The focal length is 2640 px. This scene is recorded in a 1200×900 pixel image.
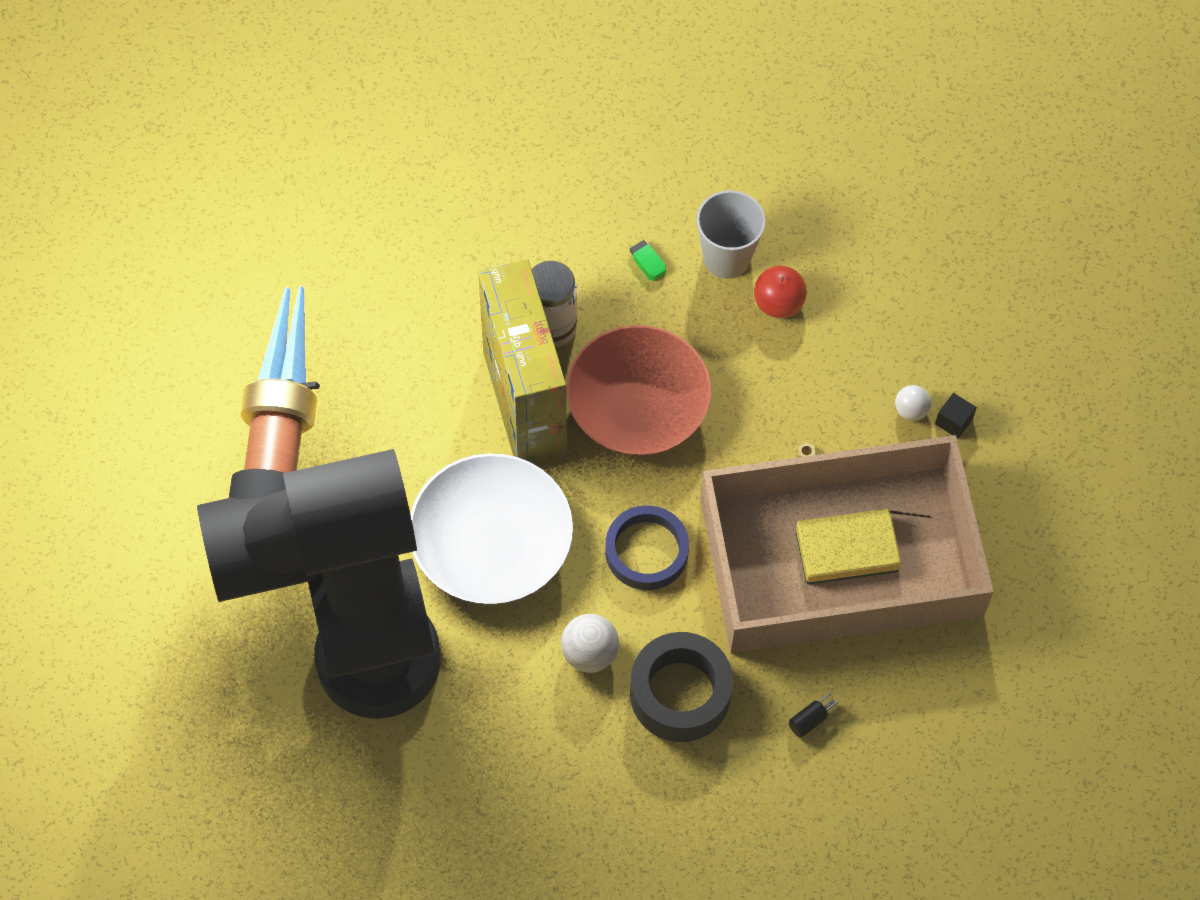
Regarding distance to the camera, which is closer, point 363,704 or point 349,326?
point 363,704

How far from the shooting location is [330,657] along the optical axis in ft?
9.406

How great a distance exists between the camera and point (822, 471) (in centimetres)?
309.8

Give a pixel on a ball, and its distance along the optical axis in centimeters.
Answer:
[590,643], 298.0 centimeters

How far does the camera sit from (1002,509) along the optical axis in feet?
10.261

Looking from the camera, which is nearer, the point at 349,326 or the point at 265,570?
the point at 265,570

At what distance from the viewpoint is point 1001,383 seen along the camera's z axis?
10.496 ft

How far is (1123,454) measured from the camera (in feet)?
10.368

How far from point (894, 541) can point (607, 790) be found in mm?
447

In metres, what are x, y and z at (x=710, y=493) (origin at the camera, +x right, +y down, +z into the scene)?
(0.128, 0.050, 3.050)

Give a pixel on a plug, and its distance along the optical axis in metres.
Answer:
(648,260), 3.248 metres

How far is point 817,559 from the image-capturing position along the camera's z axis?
306.6 centimetres

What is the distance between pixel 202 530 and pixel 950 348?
957 millimetres

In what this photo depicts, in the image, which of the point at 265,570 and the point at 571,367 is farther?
the point at 571,367

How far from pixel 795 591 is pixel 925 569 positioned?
0.156 m

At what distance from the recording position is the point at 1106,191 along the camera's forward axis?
3.317 meters

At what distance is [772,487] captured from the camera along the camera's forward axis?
10.226 ft

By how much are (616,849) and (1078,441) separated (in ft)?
2.469

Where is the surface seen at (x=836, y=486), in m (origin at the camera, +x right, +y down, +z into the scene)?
(0.281, 0.043, 3.135)
